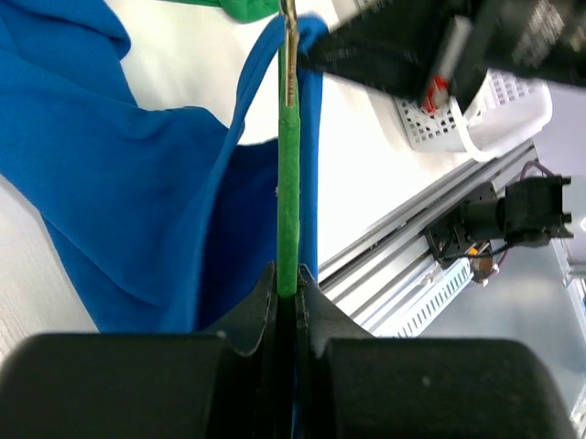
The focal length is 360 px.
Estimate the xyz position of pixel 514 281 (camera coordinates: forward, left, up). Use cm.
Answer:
(63.1, -39.2, -10.4)

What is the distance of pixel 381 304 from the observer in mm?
456

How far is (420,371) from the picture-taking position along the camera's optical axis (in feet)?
0.11

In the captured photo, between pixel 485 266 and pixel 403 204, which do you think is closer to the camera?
pixel 403 204

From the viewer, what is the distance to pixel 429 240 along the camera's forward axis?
1.683 feet

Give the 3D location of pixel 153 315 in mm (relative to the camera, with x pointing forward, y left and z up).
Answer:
(280, 111, -73)

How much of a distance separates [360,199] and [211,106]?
0.21m

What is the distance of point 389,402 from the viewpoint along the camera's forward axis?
0.04 metres

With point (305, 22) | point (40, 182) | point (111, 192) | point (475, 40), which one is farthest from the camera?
point (111, 192)

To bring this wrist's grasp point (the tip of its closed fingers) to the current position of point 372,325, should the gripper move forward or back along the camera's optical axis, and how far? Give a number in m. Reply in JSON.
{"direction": "back", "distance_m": 0.066}

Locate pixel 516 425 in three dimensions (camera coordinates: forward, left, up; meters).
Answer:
(0.029, -0.019, -0.017)

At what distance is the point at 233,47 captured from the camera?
0.38 metres

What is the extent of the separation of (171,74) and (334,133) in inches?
7.88

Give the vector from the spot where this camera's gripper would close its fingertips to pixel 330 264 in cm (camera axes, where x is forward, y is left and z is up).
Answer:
(27.3, -4.4, -3.0)

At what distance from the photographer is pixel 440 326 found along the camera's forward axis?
0.51 metres

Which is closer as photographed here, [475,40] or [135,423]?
[135,423]

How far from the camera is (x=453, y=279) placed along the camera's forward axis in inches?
21.17

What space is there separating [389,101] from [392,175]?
10.9cm

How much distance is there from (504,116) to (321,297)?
2.034 feet

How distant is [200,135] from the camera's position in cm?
31.9

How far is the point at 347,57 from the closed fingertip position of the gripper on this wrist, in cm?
14.0

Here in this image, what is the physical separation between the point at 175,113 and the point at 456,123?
0.32m

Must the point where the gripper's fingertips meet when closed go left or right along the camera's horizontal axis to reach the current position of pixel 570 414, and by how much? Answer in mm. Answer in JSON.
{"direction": "right", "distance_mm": 26}

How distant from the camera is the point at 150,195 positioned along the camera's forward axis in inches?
11.84

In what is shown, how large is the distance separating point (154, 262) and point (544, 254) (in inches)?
29.12

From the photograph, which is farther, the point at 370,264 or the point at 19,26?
the point at 370,264

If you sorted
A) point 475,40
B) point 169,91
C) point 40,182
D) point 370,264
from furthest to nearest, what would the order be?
1. point 370,264
2. point 169,91
3. point 40,182
4. point 475,40
